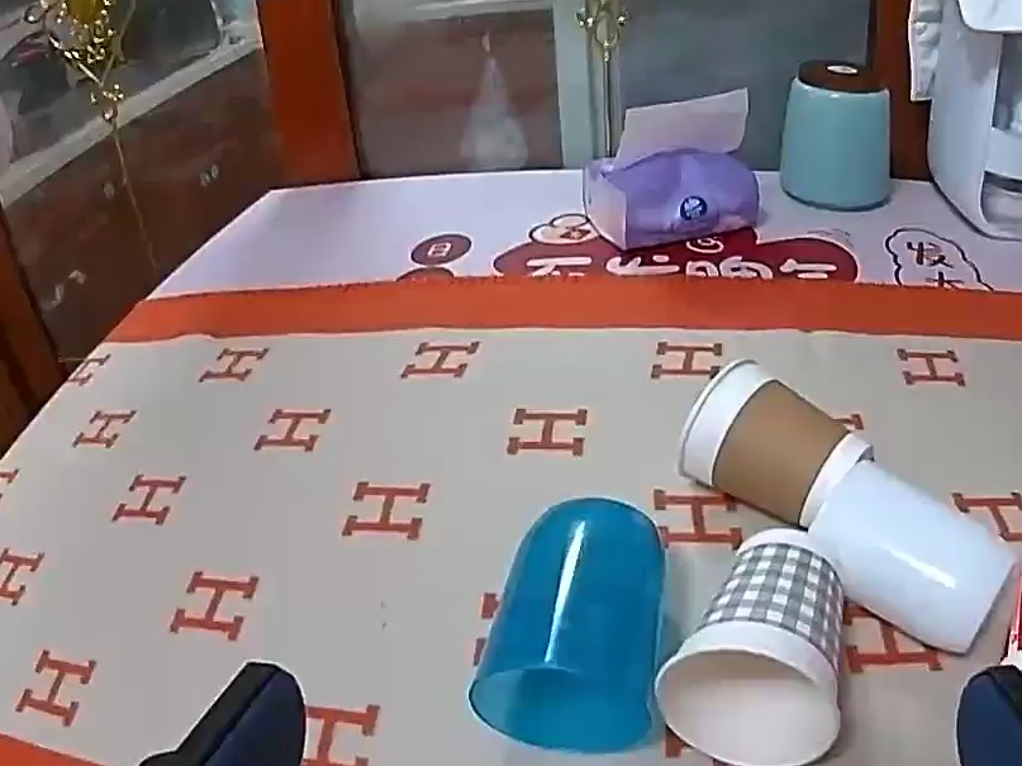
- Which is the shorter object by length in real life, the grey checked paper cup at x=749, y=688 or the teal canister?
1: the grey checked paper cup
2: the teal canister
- 1
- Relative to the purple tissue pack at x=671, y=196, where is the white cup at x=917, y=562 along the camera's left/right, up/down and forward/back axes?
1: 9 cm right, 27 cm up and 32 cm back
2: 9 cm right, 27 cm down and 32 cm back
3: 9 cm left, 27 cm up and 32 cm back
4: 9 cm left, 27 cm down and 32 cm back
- 2
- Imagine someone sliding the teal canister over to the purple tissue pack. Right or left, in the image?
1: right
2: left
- 2
